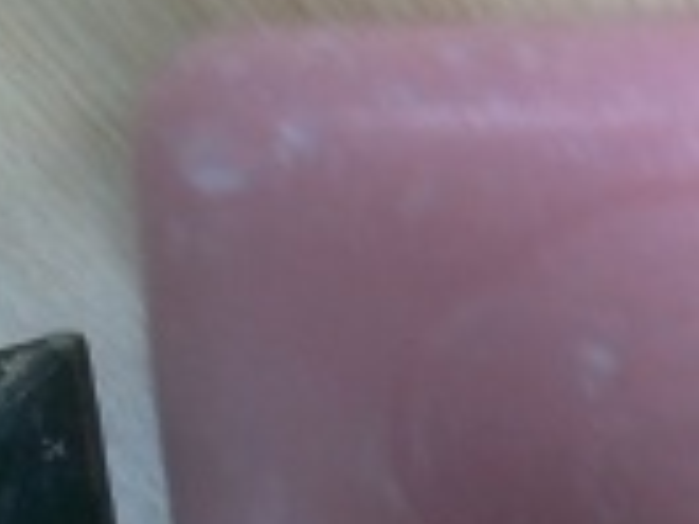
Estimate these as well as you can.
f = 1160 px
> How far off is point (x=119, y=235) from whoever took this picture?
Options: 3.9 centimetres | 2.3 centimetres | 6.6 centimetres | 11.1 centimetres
11.1 centimetres
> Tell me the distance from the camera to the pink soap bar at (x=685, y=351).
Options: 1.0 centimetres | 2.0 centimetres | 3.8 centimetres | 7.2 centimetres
7.2 centimetres
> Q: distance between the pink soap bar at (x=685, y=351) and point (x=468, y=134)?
2.0 centimetres
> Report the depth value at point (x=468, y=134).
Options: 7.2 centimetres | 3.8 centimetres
7.2 centimetres
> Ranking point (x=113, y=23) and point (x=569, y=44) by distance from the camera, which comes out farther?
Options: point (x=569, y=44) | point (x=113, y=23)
point (x=113, y=23)
